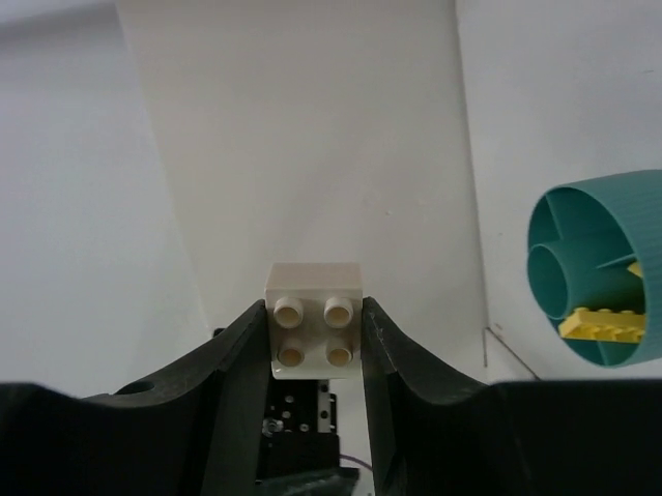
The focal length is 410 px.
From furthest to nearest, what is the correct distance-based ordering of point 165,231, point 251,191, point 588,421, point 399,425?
1. point 165,231
2. point 251,191
3. point 399,425
4. point 588,421

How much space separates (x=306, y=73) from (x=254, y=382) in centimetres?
68.0

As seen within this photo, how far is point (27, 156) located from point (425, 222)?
82.6 cm

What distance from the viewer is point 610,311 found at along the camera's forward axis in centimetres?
29.9

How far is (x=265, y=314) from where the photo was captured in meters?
0.13

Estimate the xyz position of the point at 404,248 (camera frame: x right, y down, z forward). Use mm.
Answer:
(142, 0, 789)

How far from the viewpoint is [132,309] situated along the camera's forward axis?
92.9cm

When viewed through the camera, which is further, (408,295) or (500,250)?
(408,295)

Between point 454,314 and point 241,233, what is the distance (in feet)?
1.49

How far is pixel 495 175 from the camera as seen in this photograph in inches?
26.04

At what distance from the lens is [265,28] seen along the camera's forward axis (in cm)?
67.6

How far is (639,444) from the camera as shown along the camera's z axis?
0.100ft

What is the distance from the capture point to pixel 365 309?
0.418ft

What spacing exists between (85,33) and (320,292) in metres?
0.92

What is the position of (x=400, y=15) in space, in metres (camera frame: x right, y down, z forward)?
(0.116, -0.389, 0.681)

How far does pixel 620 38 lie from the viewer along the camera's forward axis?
14.01 inches

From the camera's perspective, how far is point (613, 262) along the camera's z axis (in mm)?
285

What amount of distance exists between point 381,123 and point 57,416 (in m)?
0.74

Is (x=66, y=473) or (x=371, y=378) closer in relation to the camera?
(x=66, y=473)

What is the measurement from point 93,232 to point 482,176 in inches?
31.64

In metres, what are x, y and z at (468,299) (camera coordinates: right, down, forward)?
(0.279, 0.105, 0.826)

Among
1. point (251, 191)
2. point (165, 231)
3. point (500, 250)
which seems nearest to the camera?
point (500, 250)

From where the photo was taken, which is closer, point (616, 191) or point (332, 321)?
point (332, 321)
